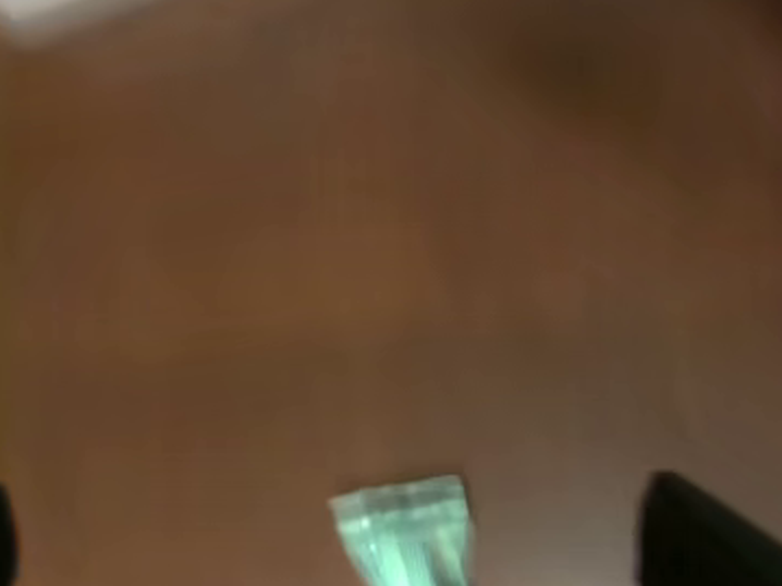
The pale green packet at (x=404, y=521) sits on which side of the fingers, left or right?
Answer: right
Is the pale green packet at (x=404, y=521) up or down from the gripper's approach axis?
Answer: down
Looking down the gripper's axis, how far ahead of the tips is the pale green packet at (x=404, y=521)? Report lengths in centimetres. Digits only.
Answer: 26.3
